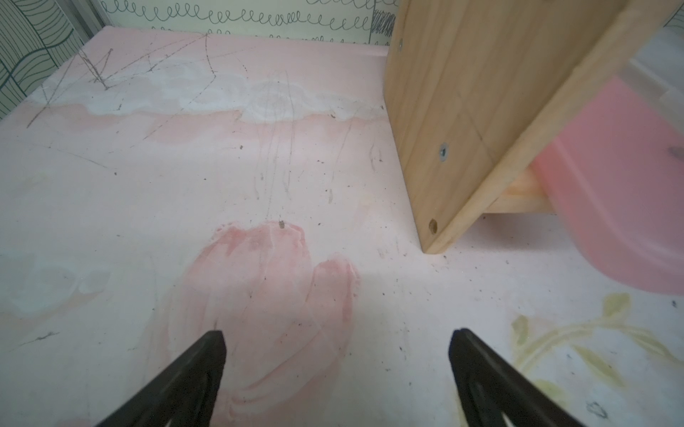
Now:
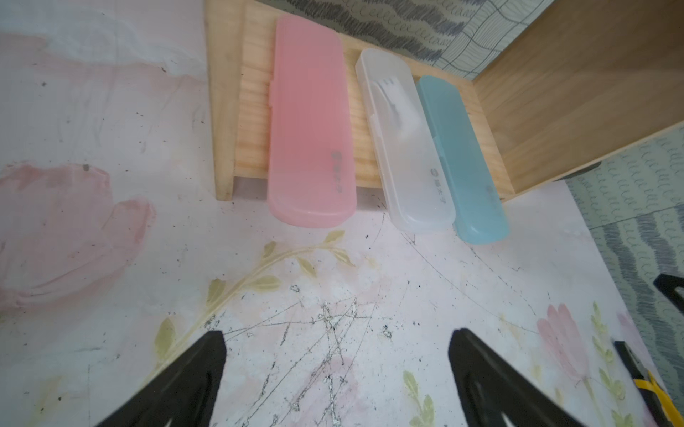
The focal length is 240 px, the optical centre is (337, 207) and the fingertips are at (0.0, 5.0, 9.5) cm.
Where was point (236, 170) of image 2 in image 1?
[497, 201]
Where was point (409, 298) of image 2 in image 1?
out of view
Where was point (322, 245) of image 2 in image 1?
[604, 321]
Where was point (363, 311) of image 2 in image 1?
out of view
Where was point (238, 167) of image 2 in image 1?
[505, 195]
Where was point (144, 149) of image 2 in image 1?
[331, 198]
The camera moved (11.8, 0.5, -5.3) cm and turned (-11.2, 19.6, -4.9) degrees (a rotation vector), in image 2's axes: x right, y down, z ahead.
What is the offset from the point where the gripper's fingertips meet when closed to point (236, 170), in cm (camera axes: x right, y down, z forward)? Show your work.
Match in image 1: (497, 201)
Lens distortion: small
Without the rotation = (497, 201) rotated by (11.2, -19.6, 4.9) degrees = (401, 166)
Shift in x = 401 - 236 = 165 px
Pixels from centre = 401 - 337 = 64 px
Depth = (focal length * move right - pixels from centre * move ahead) / shift = (240 * 11.8 - 64 * (-5.3)) / 165 = (2832 - (-339.2)) / 165 = 3171.2 / 165 = 19.2 cm
Right of the camera ≈ -8.1 cm
Down from the camera ≈ -2.8 cm
Offset = (right, down, depth) - fingertips = (-8.1, -2.8, 19.2) - (0.0, 5.0, 9.5) = (-8.1, -7.8, 9.7) cm
Between the fingers? no
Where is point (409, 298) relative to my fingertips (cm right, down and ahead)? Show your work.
Match in image 1: out of view, so can't triangulate
Depth ≈ 28.4 cm
Right of the camera ≈ 8.5 cm
Down from the camera ≈ 10.1 cm
Offset = (right, down, depth) - fingertips = (8.5, 10.1, 28.4) - (0.0, 5.0, 9.5) = (8.5, 5.1, 18.9) cm
Between the fingers? no
